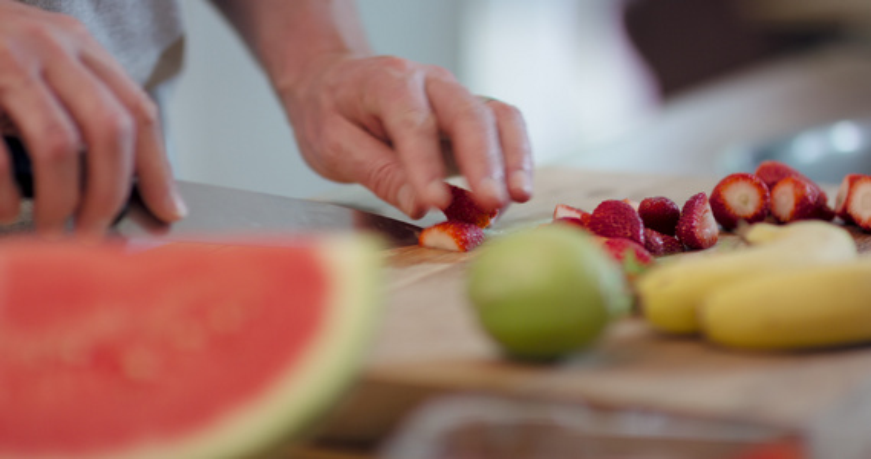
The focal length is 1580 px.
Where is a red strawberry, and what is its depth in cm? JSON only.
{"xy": [452, 236], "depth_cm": 83.4}
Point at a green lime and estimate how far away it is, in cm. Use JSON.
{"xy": [545, 291], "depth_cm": 58.5}
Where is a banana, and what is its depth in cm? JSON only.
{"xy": [727, 268], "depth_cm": 63.5}
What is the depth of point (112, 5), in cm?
99.1
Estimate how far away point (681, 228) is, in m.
0.825
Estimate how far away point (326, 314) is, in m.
0.573
